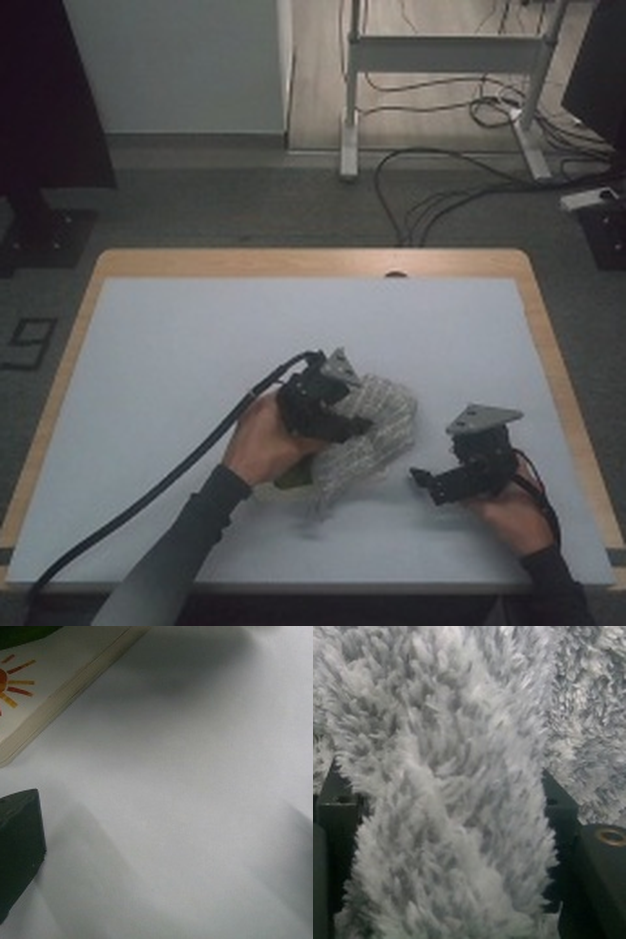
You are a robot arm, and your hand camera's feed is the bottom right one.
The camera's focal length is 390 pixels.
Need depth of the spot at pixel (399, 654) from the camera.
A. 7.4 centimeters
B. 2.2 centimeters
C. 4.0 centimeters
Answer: A
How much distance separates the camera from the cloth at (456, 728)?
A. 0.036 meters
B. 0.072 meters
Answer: B
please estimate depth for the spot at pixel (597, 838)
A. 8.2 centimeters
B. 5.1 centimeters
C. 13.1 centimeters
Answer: A
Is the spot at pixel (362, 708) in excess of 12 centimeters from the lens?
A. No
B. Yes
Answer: A
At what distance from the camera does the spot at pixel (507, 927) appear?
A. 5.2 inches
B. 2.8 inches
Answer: B
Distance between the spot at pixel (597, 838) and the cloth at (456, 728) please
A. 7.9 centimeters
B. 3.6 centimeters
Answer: B
